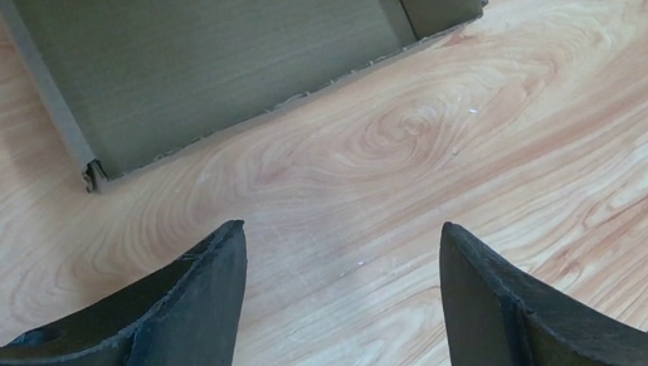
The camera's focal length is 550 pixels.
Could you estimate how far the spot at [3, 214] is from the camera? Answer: Maybe 20 centimeters.
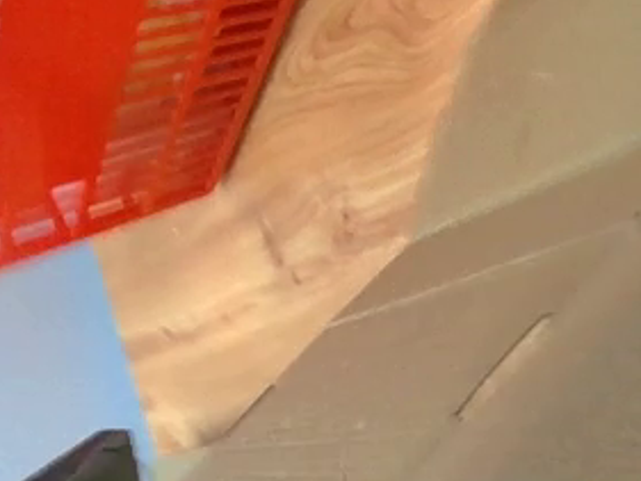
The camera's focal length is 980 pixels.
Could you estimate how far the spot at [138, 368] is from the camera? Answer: Maybe 91 centimeters.
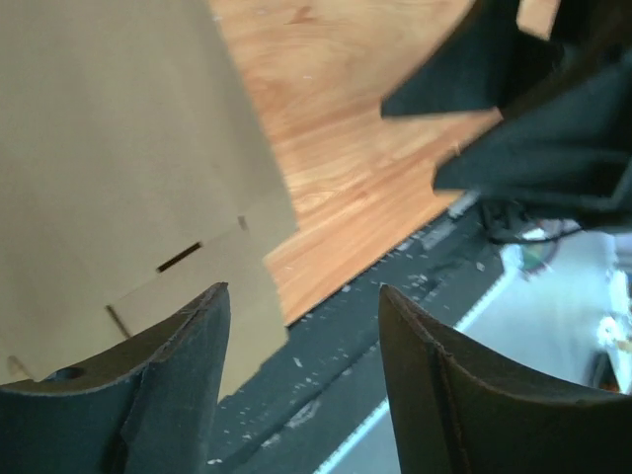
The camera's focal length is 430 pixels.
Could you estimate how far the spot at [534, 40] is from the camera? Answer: Maybe 24 centimeters.
